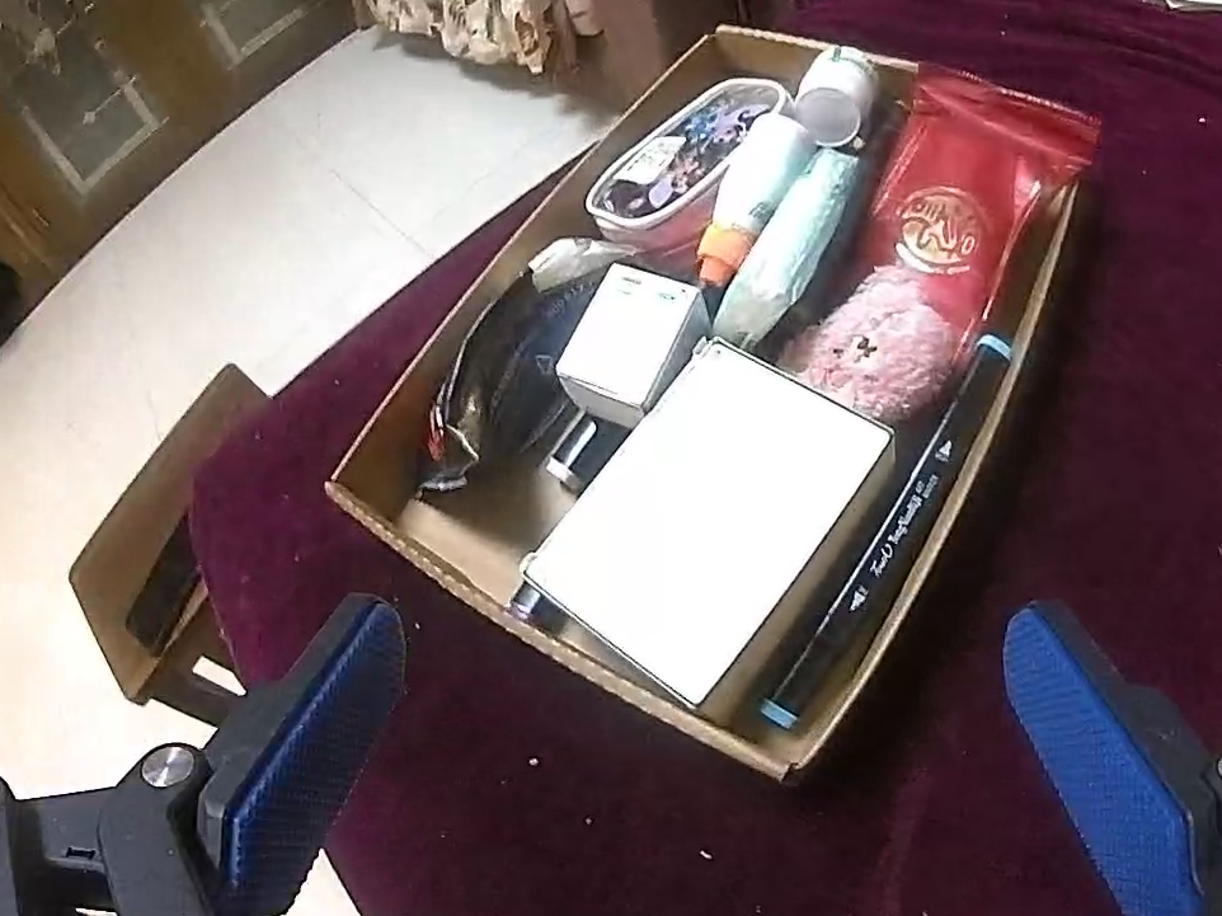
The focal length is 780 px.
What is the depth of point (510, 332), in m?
0.285
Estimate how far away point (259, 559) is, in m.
0.307
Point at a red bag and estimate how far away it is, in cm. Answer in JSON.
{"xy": [955, 216], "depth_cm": 28.6}
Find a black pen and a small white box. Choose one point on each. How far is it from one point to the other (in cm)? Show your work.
Black pen: pixel (893, 525), depth ~ 23.6 cm
Small white box: pixel (625, 332), depth ~ 26.4 cm
Offset across the image ~ 10.6 cm
Depth offset = 26.4 - 23.6 = 2.8 cm
Distance = sqrt(offset across the image**2 + depth offset**2) = sqrt(10.6**2 + 2.8**2) = 11.0 cm
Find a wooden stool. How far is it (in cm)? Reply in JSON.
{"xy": [156, 525], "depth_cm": 73.0}
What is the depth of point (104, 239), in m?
2.310
